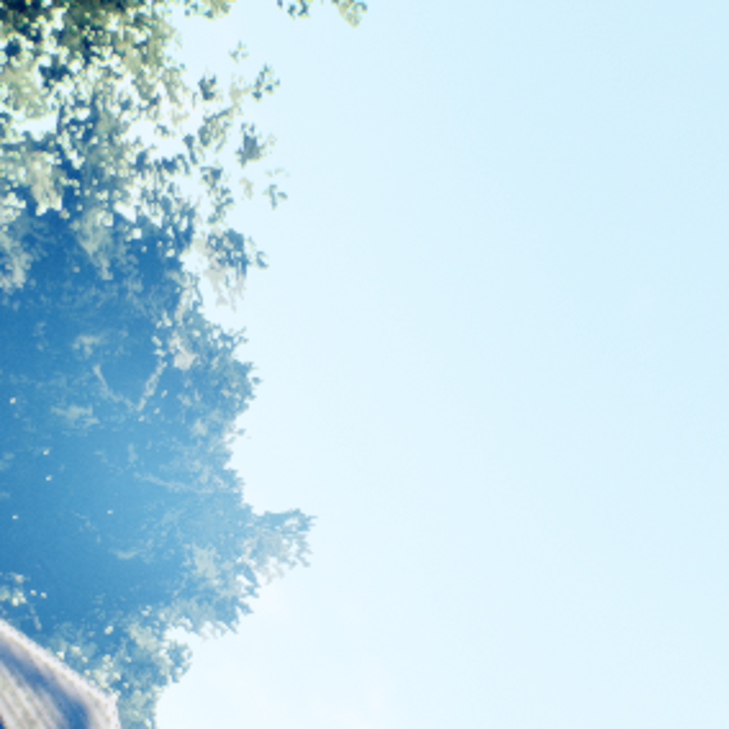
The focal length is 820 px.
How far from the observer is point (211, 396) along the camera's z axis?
178ft

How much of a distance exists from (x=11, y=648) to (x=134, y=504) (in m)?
34.7

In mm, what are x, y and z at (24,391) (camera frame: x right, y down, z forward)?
(-21606, 1738, 49877)

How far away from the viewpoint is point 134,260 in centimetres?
5264

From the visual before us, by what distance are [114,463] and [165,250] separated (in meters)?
14.6

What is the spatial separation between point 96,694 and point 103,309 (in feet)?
122

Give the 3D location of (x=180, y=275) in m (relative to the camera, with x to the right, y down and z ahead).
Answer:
(-12.60, -5.55, 55.67)

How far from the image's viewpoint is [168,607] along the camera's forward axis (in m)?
50.1

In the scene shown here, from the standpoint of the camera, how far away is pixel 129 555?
50.1 meters

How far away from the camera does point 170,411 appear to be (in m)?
52.4

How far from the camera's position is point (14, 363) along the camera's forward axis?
167 ft

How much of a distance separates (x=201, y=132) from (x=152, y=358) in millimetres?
30707

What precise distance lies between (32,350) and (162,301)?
9.03m

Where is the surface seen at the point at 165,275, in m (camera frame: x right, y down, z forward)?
(-13.65, -5.58, 55.65)

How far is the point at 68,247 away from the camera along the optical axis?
5229cm

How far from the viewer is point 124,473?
54561 millimetres

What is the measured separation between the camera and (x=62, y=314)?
48318mm
